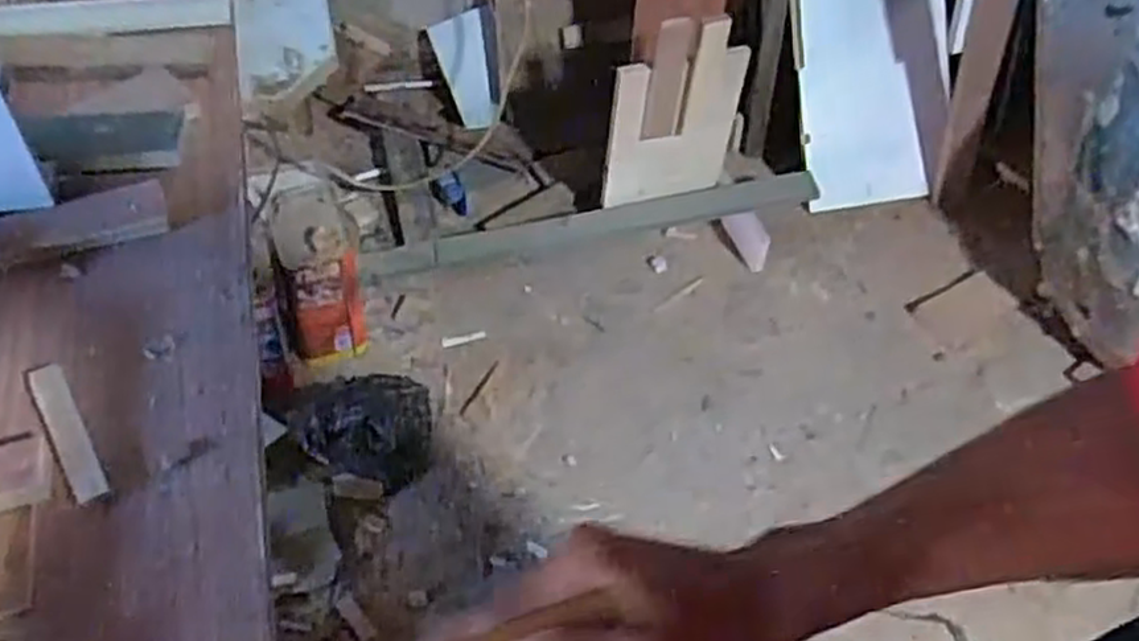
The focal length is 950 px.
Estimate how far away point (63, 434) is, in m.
0.589
